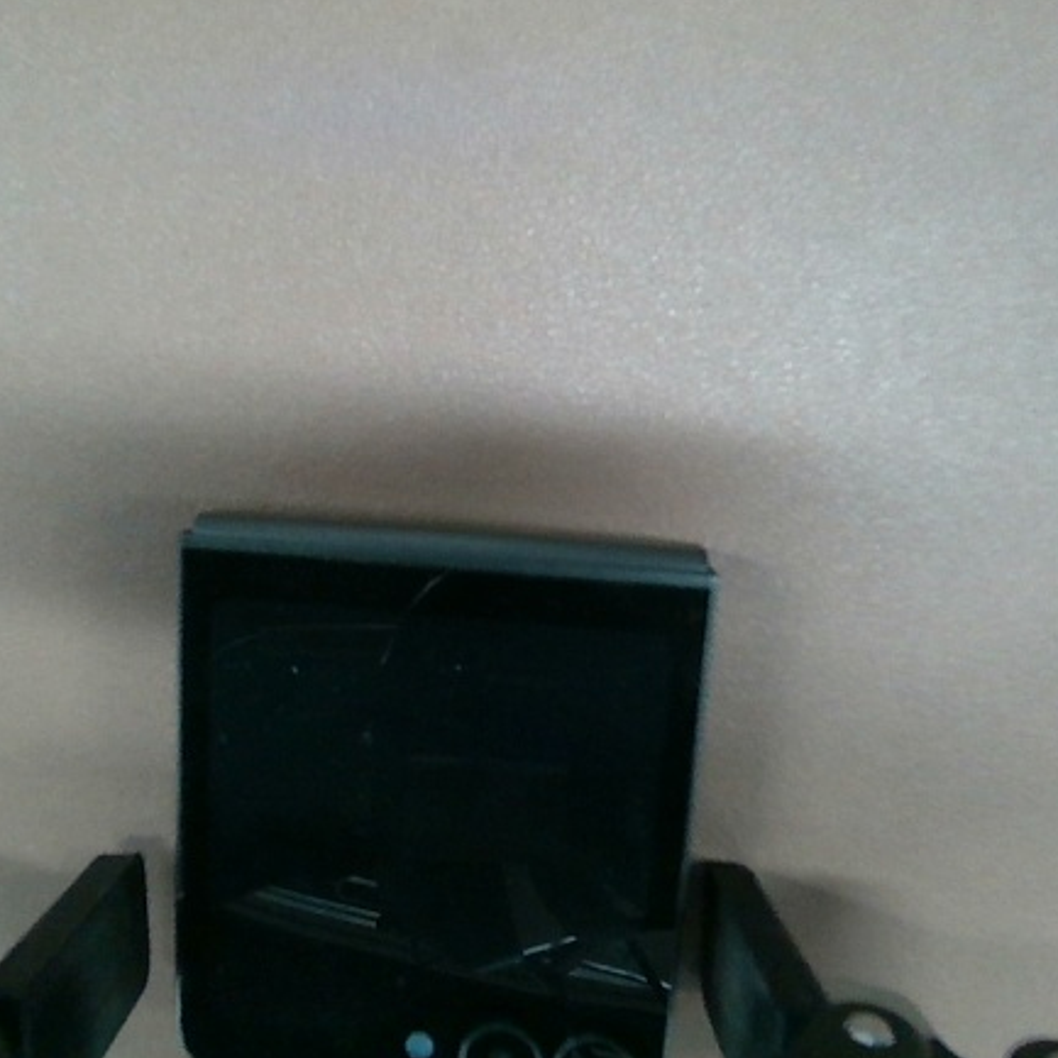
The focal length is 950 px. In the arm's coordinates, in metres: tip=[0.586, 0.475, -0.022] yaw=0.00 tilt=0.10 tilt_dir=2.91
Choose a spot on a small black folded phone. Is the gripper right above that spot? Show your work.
Small black folded phone: pixel (443, 753)
Spot straight below the gripper: (432, 880)
Gap right in the picture ≈ 0.007 m
Gap up in the picture ≈ 0.033 m
Picture right, in the arm's axes = (cos(yaw), sin(yaw)) = (cos(0.00), sin(0.00)) = (1.000, 0.000)
Picture up, in the arm's axes = (-sin(yaw), cos(yaw)) = (0.000, 1.000)
Move = gap right × picture right + gap up × picture up = 0.007 × (1.000, 0.000) + 0.033 × (0.000, 1.000) = (0.007, 0.033) m
Target = tip + move = (0.586, 0.475) + (0.007, 0.033) = (0.593, 0.508) m
Length of the move = √(0.007² + 0.033²) = 0.034 m
Lined up (within 0.02 m)? 0.034 ≥ 0.02, so no
